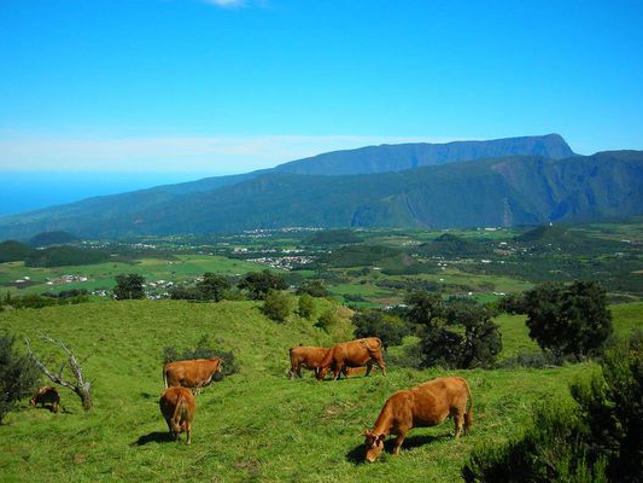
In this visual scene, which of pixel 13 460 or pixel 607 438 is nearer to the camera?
pixel 607 438

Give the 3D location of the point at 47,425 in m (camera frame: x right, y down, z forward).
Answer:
(-11.44, 7.70, 19.35)

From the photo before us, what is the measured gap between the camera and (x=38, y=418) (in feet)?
72.5

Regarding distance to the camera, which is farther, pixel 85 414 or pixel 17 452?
pixel 85 414

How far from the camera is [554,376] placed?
1612 centimetres

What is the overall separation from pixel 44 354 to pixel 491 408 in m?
29.9

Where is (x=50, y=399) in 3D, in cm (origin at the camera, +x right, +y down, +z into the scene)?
(-1424, 828, 2432)

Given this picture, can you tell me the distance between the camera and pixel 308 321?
57.5m

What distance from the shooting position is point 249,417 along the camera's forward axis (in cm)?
1502

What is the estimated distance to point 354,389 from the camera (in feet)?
51.2

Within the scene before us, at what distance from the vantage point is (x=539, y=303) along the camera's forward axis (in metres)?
37.5

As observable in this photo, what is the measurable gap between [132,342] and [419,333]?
77.4 ft

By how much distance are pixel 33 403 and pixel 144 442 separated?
13.6 metres

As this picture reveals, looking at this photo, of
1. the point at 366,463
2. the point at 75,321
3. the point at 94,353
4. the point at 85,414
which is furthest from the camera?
the point at 75,321

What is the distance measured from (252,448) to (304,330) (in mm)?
41830

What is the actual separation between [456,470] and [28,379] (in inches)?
797

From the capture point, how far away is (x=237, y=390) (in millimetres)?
19104

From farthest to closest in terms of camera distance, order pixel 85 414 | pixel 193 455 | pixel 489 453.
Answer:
pixel 85 414, pixel 193 455, pixel 489 453

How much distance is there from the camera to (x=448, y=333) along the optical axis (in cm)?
3395

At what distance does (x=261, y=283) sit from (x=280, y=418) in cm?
5391

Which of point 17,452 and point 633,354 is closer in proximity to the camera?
point 633,354

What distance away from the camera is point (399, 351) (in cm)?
4540

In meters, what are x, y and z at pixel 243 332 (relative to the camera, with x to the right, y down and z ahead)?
(-7.99, 9.29, 47.80)
